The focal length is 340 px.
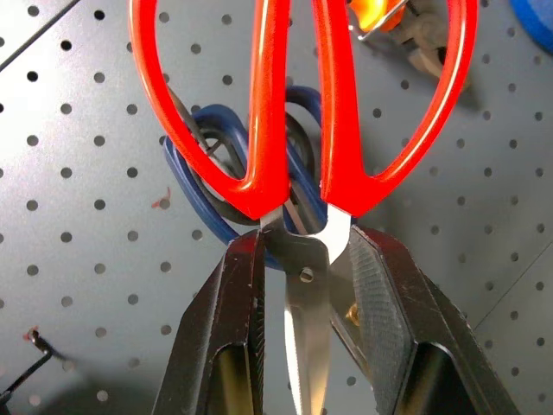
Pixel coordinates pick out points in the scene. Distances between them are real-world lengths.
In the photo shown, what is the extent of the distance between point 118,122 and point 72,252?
8.0 cm

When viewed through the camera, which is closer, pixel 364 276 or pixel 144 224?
pixel 364 276

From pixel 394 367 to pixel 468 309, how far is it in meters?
0.198

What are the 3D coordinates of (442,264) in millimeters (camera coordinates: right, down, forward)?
(113, 38, 226)

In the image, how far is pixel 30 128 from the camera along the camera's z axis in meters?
0.192

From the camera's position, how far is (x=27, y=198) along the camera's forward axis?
0.631 feet

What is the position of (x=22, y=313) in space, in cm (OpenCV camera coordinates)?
(-14.3, 6.0, 19.2)

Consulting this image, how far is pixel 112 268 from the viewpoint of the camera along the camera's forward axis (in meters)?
0.198

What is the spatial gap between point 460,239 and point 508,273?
0.045 m

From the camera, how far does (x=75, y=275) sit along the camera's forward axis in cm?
19.6

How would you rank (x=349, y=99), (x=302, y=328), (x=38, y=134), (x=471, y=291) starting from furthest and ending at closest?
1. (x=471, y=291)
2. (x=38, y=134)
3. (x=302, y=328)
4. (x=349, y=99)

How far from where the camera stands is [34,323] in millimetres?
193

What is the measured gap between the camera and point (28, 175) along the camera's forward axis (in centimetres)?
19.2

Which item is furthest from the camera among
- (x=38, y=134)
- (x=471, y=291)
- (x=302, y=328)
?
(x=471, y=291)

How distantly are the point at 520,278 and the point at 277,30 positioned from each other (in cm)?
24.6

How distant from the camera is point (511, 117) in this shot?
0.748 ft

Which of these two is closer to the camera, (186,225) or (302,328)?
(302,328)

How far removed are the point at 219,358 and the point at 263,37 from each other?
0.071 m

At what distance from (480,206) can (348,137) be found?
0.186 m

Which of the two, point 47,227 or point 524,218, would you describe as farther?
point 524,218

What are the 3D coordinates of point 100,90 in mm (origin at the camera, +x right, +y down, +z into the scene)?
(-100, -68, 196)

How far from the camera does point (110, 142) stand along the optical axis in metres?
0.196

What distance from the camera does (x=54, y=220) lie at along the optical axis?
0.194 meters
